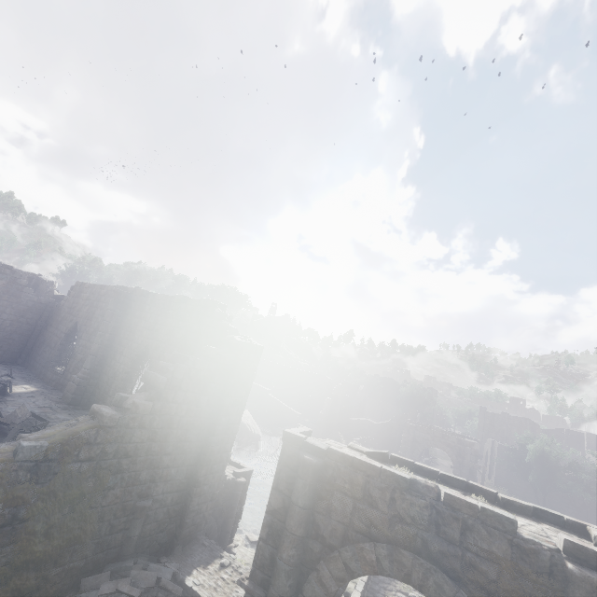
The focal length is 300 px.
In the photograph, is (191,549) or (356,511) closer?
(356,511)

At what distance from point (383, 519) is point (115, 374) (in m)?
14.7

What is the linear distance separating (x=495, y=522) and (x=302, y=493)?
4.29 meters

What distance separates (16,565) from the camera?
22.1 ft

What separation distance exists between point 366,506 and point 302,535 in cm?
180

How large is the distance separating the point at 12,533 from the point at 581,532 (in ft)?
43.5

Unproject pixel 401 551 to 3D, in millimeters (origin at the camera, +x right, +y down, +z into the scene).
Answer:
(2286, 5618, 6621)

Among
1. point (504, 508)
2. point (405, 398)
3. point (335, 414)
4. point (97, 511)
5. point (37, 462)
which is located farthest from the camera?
point (405, 398)

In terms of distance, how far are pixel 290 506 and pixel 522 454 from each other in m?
41.6

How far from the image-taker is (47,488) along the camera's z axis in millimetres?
7168

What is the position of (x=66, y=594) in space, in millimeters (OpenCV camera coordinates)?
(-5842, 7465, 7523)

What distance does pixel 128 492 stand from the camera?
29.2 ft

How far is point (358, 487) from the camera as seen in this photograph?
7449mm

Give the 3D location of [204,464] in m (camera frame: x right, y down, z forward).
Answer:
(-3.41, 6.03, 10.87)

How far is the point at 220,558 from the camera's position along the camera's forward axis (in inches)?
401

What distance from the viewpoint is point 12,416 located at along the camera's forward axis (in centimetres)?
1185

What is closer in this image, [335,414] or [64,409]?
[64,409]

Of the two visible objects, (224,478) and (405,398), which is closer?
(224,478)

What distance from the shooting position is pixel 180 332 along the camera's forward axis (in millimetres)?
14289

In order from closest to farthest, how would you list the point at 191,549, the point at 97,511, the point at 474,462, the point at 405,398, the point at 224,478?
the point at 97,511 → the point at 191,549 → the point at 224,478 → the point at 474,462 → the point at 405,398

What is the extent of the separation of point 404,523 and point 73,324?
2201 centimetres

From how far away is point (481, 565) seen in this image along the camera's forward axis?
611 cm

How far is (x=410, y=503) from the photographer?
272 inches
